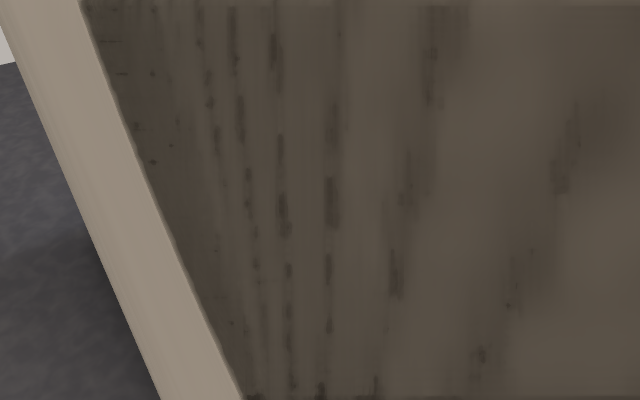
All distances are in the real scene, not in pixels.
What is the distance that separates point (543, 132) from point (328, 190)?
102 millimetres

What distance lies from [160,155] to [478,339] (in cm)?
38.7

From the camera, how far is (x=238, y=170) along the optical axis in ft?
0.921

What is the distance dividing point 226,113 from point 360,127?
4.88 inches

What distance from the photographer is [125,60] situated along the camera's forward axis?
1.462 ft

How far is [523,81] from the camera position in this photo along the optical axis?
100 mm

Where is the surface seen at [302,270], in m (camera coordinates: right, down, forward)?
(-0.009, 0.035, 0.251)

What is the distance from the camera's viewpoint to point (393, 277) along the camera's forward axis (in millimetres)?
174

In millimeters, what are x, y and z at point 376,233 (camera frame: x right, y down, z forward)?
(19, 11, 173)

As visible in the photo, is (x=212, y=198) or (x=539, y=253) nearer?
(x=539, y=253)

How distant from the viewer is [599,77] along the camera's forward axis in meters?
0.086

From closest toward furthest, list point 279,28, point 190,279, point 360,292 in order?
1. point 279,28
2. point 360,292
3. point 190,279

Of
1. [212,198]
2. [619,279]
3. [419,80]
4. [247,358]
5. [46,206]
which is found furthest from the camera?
[46,206]

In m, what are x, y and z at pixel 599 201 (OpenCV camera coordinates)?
(0.052, 0.000, 0.095)

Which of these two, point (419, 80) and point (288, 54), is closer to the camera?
point (419, 80)

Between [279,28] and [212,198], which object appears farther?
[212,198]

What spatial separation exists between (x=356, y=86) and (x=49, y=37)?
0.123 metres

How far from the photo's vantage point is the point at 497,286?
0.129 metres

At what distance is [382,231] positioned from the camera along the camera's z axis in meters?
0.169

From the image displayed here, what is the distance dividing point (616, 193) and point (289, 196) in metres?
0.153

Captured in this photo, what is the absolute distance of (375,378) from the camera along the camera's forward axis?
8.72 inches

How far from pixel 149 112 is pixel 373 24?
0.348 m

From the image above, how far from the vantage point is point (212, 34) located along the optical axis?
23.7 centimetres
